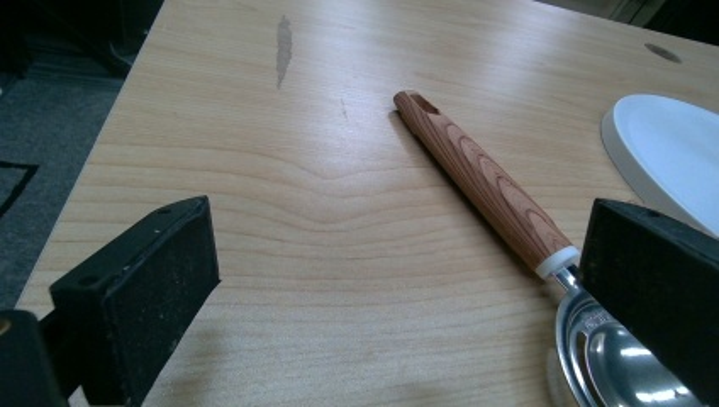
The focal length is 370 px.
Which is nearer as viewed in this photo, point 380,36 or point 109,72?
point 380,36

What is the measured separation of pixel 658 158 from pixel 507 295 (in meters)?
0.172

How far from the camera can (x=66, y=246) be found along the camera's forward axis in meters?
0.114

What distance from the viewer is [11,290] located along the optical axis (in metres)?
0.686

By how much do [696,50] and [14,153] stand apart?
1.349 meters

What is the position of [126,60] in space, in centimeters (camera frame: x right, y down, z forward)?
(-71.9, -44.2, 112.3)

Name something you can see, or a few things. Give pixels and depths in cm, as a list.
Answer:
- wood-handled metal scoop [484,182]: 16.2 cm

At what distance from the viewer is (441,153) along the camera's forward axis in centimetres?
17.8

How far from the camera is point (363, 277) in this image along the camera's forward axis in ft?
0.436

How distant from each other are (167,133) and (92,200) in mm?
43

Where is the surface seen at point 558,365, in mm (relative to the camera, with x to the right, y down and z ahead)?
(70, 57, 128)

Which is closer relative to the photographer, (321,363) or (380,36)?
(321,363)

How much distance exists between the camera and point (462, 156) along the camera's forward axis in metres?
0.171

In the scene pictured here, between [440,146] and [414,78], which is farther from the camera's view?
[414,78]

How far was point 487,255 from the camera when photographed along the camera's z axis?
15.5cm

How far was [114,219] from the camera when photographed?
124mm

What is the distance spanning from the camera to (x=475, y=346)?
125mm

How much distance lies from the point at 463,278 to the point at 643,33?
1.847 ft
